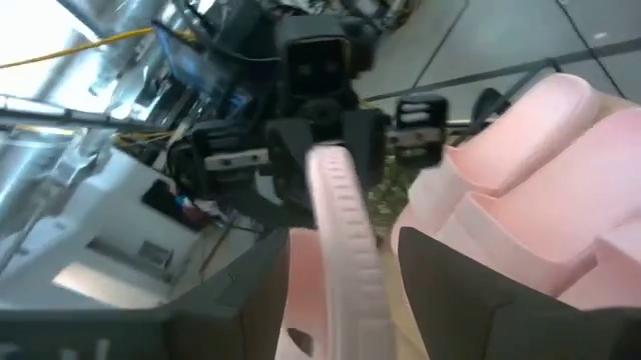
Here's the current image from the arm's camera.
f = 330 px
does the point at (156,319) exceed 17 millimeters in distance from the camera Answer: Yes
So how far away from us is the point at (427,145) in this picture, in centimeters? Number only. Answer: 25.1
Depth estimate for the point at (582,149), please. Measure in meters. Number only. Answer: 0.266
